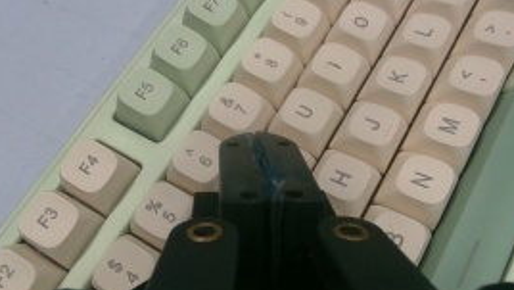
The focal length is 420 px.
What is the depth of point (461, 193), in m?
0.11
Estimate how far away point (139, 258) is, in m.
0.11
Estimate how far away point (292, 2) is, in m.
0.14
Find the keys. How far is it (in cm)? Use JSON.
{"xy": [348, 171], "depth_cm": 11.5}
